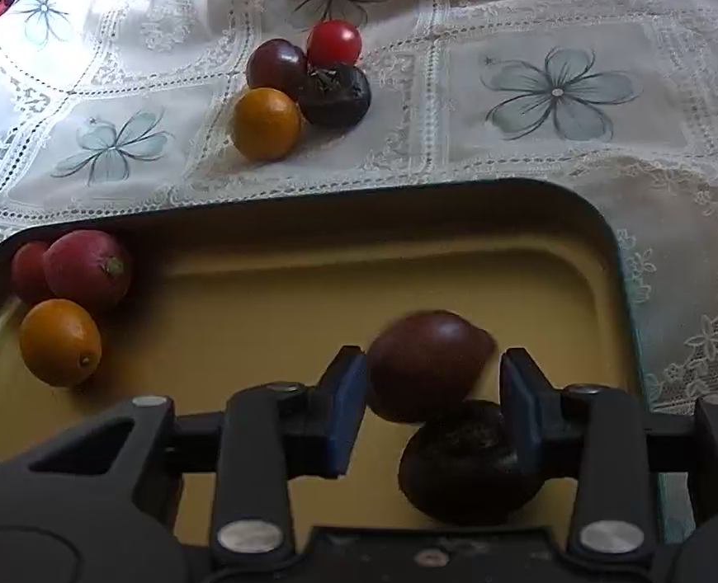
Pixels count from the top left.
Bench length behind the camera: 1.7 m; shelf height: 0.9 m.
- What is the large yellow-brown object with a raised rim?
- It is a tray.
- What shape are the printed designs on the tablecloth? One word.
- Flowers
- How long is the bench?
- 1.7 m long
- Tell me how far it is between point [166, 272] and the dark plum at [430, 367].
- 18.8 centimeters
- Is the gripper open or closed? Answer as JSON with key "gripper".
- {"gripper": "open"}
